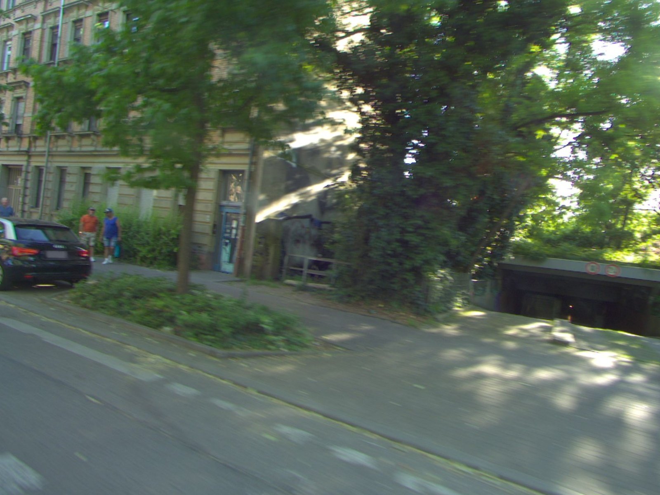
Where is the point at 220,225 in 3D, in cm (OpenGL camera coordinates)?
(-400, 76, -1527)

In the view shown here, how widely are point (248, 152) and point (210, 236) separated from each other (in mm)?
3224

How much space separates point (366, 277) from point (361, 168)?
2.86 meters

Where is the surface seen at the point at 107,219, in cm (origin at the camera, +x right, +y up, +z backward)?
(-729, 88, -1384)

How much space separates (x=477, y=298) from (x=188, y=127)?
13.6 meters

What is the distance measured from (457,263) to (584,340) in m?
6.06

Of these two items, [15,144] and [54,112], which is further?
[15,144]

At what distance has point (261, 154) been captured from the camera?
45.5 feet

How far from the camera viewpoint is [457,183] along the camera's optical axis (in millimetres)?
9539

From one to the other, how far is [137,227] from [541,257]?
18371mm

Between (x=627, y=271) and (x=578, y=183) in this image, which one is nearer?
(x=578, y=183)

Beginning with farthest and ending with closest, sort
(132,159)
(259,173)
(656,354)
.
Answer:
1. (259,173)
2. (656,354)
3. (132,159)

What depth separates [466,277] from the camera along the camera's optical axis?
14.0 m

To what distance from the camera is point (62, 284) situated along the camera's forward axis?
1018cm

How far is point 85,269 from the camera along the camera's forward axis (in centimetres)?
924

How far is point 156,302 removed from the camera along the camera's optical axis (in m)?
6.77

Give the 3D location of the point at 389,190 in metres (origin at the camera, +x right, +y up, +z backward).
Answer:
(1.55, 1.42, -10.45)

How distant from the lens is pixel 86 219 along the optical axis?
1398cm

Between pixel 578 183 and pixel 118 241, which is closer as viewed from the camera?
pixel 578 183

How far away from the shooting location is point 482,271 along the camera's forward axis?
19.9m

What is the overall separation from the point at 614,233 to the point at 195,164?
29.9m

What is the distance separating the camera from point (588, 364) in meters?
7.18

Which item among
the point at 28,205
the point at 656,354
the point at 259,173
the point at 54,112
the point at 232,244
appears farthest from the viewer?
the point at 28,205
